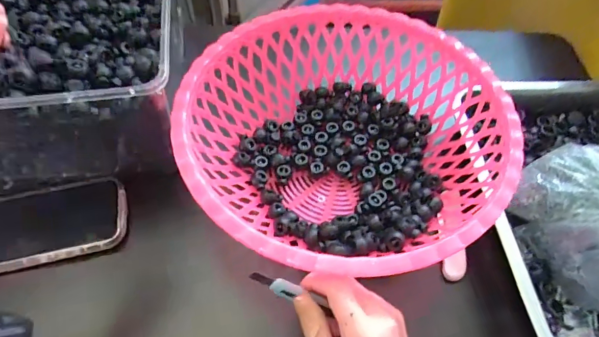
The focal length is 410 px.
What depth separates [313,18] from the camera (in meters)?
0.461

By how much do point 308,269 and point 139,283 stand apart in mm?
233

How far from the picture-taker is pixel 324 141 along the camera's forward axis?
0.447 metres

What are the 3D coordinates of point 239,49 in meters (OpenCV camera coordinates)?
(-0.062, -0.124, 0.435)

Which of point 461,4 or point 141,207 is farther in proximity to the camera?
point 461,4

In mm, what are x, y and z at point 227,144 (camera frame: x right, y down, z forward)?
(-74, -24, 423)

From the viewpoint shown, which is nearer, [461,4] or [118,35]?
[118,35]

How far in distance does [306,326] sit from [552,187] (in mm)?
268

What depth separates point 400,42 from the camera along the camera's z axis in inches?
18.01

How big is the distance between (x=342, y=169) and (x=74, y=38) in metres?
0.284

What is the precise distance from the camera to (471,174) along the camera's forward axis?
0.387 meters

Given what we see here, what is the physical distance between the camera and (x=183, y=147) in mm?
342

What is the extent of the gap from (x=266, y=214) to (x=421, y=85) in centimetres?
23.2

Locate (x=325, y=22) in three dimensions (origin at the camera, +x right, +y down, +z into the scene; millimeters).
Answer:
(30, -166, 466)

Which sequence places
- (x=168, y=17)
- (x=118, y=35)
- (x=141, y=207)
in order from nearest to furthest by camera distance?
(x=168, y=17) < (x=118, y=35) < (x=141, y=207)

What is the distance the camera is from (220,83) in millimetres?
425

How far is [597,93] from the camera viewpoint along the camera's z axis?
481 millimetres

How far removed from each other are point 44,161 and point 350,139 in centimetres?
29.9

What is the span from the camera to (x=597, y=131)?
1.507ft

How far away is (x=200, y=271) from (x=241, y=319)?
0.070m

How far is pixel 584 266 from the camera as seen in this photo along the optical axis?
1.095 feet

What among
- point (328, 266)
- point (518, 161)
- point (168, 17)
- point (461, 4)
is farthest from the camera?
point (461, 4)
